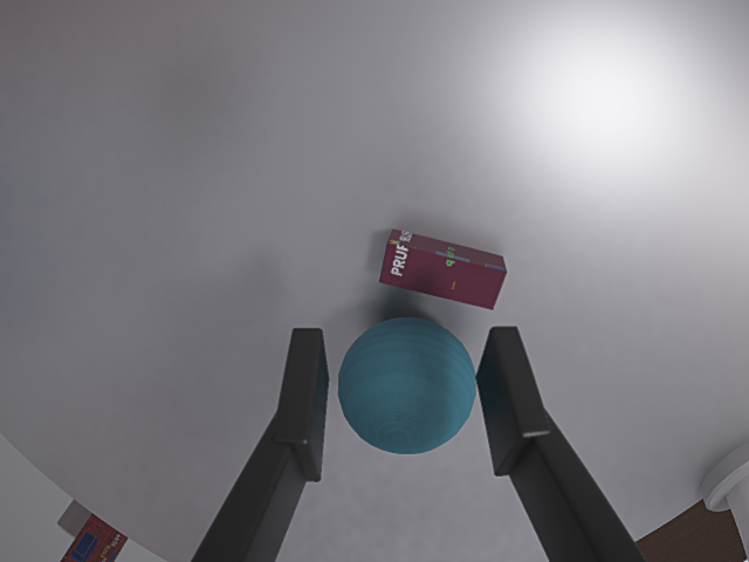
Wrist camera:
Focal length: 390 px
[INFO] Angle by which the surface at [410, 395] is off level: 36 deg
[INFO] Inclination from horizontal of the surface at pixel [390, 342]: 77 deg
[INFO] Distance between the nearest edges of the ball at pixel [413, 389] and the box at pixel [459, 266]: 1.2 centimeters
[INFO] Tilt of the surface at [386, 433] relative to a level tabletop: 9 deg
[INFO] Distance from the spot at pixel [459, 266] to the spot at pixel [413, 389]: 5.5 centimeters
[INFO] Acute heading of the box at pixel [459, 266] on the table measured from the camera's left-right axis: 10 deg
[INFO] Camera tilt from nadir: 30 deg
